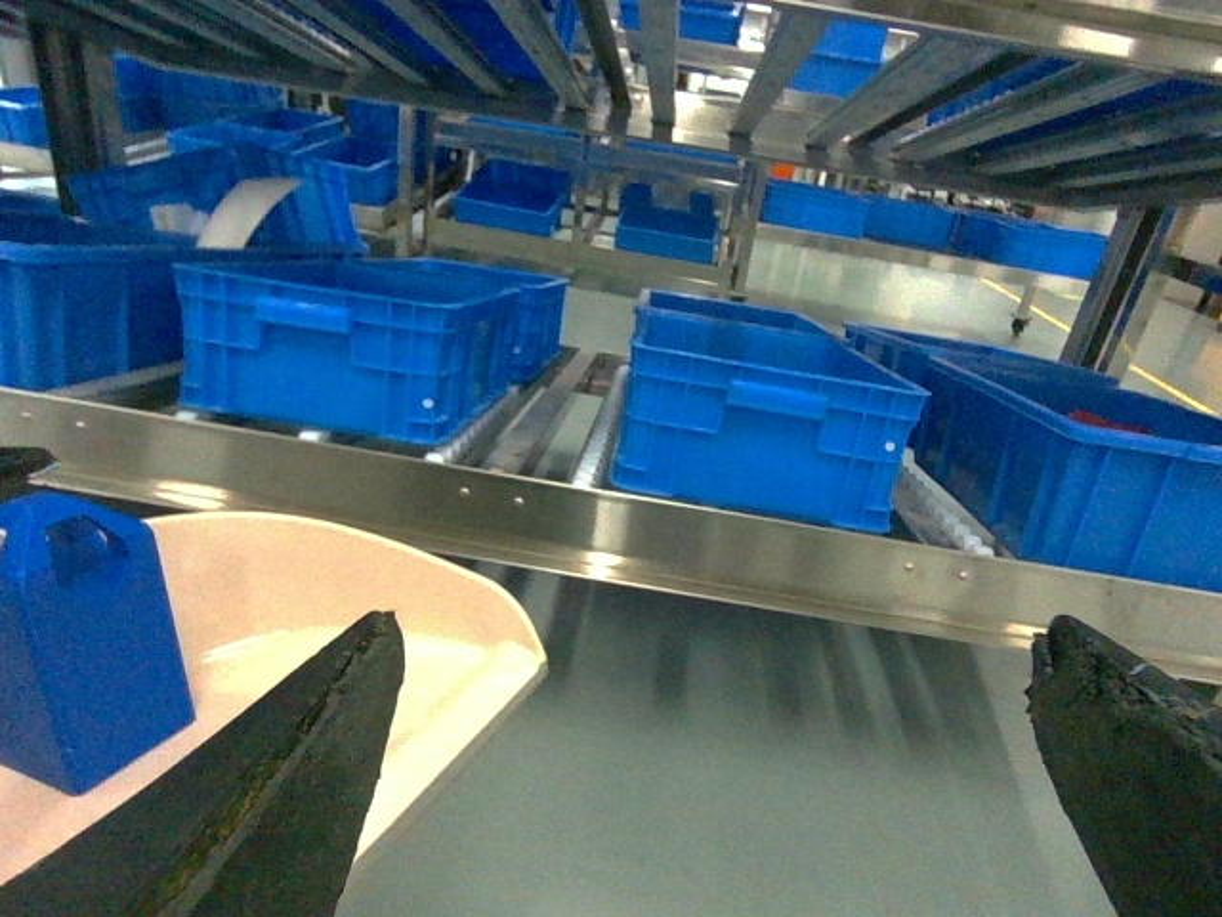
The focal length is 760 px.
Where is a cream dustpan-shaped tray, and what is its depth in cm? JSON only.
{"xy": [264, 587], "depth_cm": 32.8}
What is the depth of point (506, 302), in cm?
111.5
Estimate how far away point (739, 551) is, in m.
0.769
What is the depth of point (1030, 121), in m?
0.930
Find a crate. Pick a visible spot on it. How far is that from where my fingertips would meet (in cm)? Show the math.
Where the fingertips would meet: pixel (690, 646), depth: about 10.1 cm
Crate: pixel (753, 411), depth: about 78.2 cm
Forward = object depth - fingertip depth = 78.2 - 10.1 = 68.1 cm
Right of the fingertips: about 12.5 cm
Down from the fingertips: about -8.8 cm
Total distance = sqrt(forward^2 + right^2 + down^2) = sqrt(68.1^2 + 12.5^2 + (-8.8)^2) = 69.8 cm
